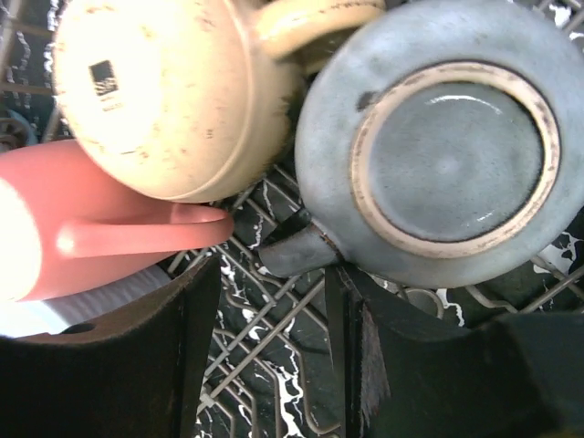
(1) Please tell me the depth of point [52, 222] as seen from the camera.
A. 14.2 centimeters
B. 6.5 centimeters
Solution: A. 14.2 centimeters
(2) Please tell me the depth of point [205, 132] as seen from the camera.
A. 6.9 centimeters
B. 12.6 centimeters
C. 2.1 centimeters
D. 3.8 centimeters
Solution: B. 12.6 centimeters
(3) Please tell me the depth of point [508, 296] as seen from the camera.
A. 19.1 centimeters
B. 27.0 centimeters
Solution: A. 19.1 centimeters
